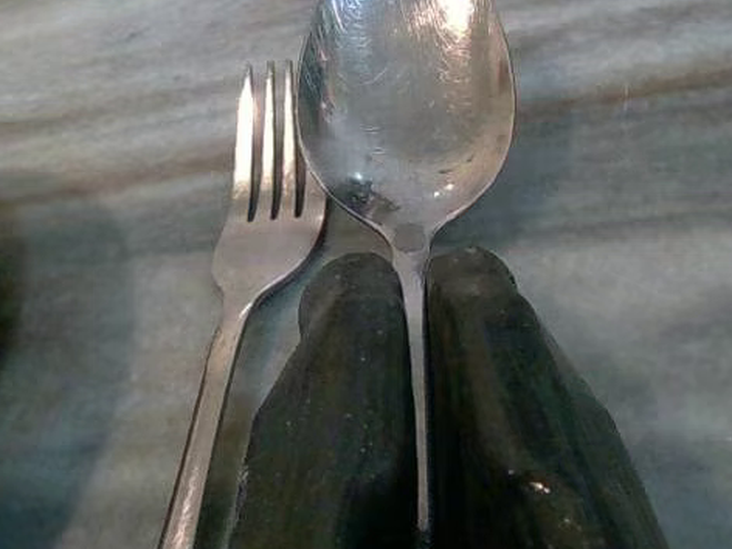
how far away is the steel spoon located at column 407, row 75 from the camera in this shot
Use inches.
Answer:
5
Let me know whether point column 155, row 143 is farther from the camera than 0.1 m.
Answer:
Yes.
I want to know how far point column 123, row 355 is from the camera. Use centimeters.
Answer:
12
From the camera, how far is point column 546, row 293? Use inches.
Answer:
4
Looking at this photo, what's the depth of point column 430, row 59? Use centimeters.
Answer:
12
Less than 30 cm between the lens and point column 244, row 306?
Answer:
Yes.
